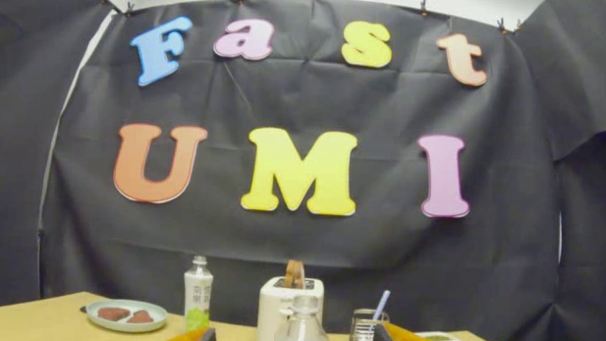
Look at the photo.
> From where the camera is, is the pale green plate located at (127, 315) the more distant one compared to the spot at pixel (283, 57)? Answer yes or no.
no
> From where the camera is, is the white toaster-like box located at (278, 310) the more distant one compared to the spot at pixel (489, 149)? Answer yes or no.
no
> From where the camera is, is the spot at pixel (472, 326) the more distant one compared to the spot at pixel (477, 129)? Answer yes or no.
no
